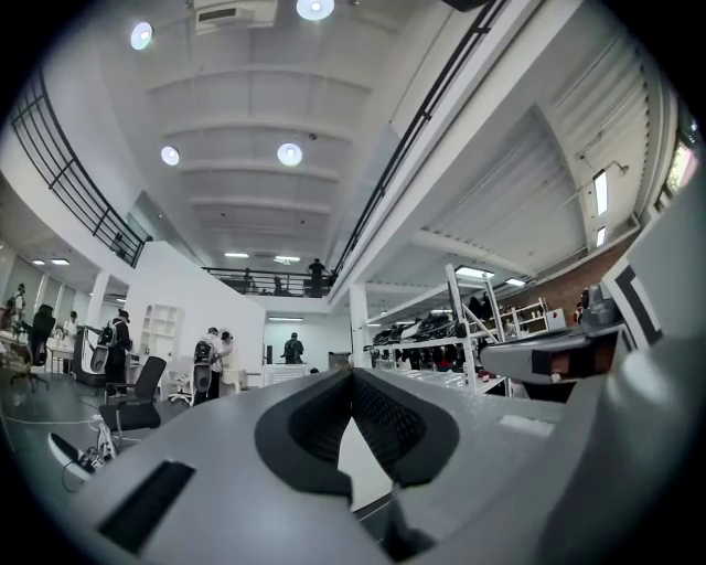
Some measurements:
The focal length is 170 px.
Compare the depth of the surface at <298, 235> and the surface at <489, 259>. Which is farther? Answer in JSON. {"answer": "surface at <298, 235>"}
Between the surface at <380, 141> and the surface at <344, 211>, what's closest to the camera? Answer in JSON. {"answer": "surface at <380, 141>"}
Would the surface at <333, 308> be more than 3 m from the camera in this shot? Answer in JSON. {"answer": true}
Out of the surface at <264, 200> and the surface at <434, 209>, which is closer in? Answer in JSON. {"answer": "surface at <434, 209>"}
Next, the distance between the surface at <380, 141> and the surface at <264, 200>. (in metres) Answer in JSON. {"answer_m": 4.09}
